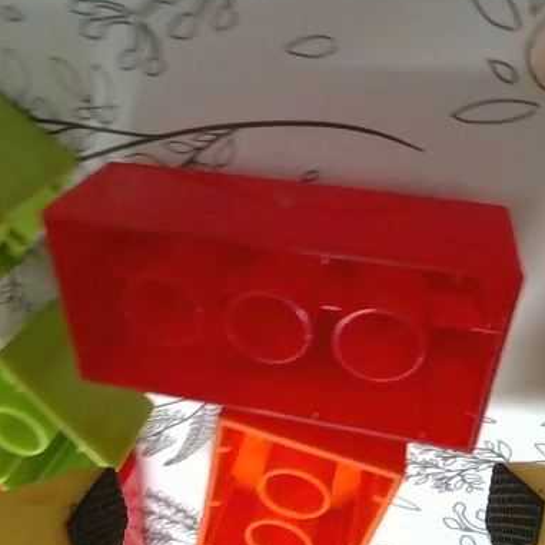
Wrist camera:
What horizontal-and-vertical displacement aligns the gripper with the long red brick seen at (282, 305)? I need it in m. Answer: left by 0.004, up by 0.035
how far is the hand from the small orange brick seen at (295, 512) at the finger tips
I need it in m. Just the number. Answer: 0.011
